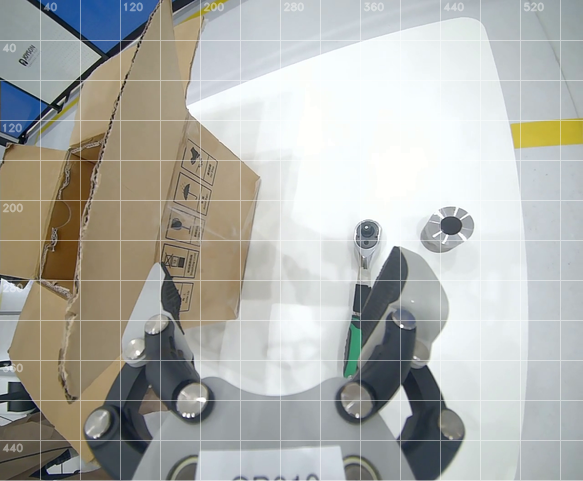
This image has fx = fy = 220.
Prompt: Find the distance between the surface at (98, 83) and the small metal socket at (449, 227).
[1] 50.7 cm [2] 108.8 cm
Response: [1]

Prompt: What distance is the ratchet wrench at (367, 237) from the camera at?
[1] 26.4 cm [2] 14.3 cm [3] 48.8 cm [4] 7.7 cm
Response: [1]

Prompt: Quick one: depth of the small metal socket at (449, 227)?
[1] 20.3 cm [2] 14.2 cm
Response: [1]

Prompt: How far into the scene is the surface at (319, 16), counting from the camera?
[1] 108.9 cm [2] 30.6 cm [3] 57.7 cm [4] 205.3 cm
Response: [1]

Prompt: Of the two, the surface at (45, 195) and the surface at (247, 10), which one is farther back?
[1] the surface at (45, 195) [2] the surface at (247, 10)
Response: [2]

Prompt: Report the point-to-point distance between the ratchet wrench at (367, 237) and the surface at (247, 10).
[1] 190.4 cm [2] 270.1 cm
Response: [1]

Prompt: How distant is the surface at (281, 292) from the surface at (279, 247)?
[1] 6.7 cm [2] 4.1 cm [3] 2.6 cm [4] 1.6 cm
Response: [1]

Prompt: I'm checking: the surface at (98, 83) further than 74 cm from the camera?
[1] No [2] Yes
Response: [1]

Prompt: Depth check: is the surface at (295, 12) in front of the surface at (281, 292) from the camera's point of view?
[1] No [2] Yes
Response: [1]

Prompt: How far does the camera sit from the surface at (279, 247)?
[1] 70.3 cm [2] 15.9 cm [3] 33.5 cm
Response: [3]

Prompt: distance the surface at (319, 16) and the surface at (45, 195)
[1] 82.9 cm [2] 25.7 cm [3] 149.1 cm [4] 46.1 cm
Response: [3]

